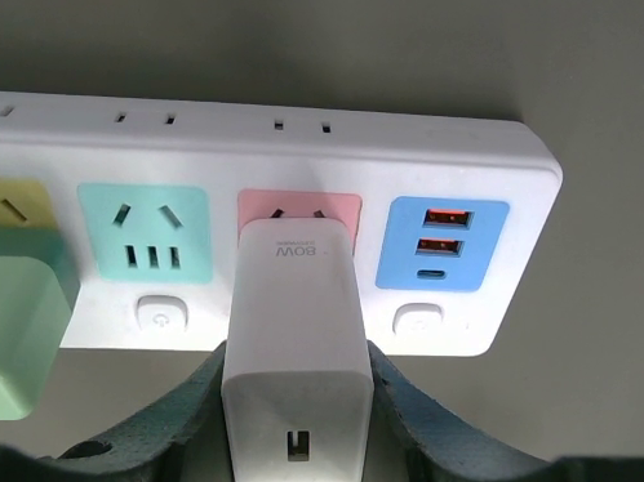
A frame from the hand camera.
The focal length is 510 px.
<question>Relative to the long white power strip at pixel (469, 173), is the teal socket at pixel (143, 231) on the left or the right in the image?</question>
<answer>left</answer>
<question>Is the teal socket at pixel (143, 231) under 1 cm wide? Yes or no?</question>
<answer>no</answer>
